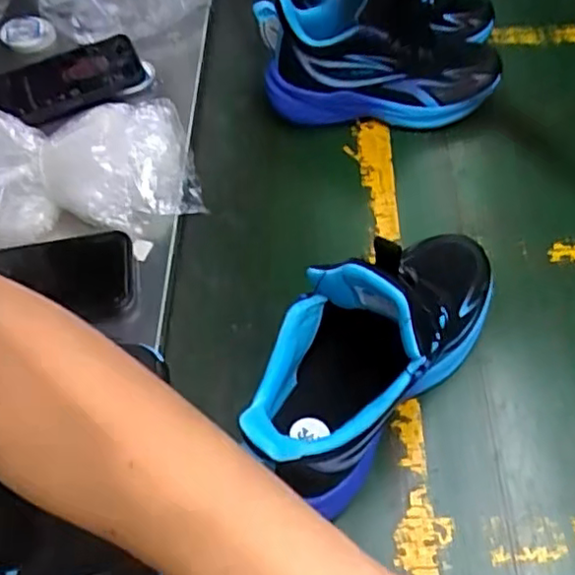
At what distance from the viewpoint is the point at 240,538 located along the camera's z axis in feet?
0.771

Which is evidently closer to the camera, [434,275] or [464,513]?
[464,513]

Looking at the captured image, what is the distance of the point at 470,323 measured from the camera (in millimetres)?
462

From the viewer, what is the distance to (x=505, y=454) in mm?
447

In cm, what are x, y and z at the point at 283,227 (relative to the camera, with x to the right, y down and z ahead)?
(-0.4, -5.3, 57.2)

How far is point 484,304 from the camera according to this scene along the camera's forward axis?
0.479m

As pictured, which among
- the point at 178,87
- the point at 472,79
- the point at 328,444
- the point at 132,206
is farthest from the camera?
the point at 178,87

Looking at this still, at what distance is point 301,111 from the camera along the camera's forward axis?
2.072 feet

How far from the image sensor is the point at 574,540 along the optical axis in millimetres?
413

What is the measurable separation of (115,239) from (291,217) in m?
0.151

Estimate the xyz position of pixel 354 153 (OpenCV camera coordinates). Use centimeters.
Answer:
(6.6, -13.0, 62.4)

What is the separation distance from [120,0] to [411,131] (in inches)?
13.66

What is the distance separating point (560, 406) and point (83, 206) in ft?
1.312

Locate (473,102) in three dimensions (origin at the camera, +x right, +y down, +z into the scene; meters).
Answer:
(0.183, -0.182, 0.629)

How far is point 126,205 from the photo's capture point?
1.776 ft

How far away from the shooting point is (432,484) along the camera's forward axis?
0.439 metres

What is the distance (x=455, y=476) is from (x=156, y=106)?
16.28 inches

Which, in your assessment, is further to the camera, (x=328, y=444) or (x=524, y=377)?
(x=524, y=377)

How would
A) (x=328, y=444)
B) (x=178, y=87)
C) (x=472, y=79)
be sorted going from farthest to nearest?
(x=178, y=87) → (x=472, y=79) → (x=328, y=444)

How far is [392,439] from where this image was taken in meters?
0.456

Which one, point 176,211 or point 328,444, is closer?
point 328,444

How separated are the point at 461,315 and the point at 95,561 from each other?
0.900 ft

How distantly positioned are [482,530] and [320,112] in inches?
15.78
